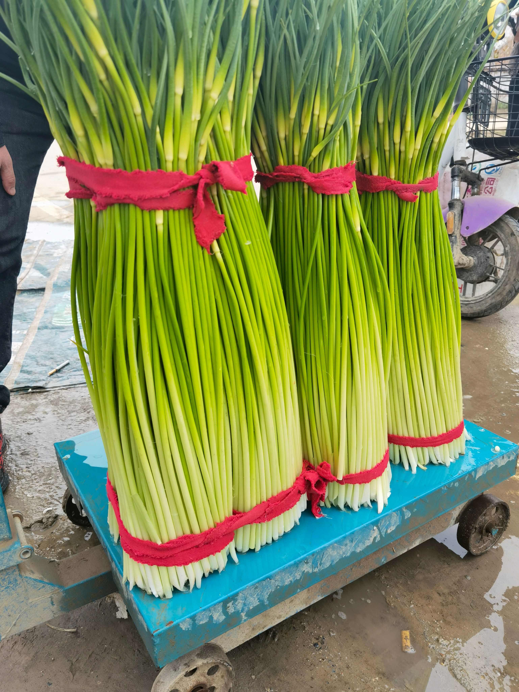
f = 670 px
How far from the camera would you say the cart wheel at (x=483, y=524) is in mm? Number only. 1134
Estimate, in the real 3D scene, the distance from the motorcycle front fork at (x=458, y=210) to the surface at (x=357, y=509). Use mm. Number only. 1439
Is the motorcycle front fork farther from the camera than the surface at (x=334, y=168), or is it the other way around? motorcycle front fork
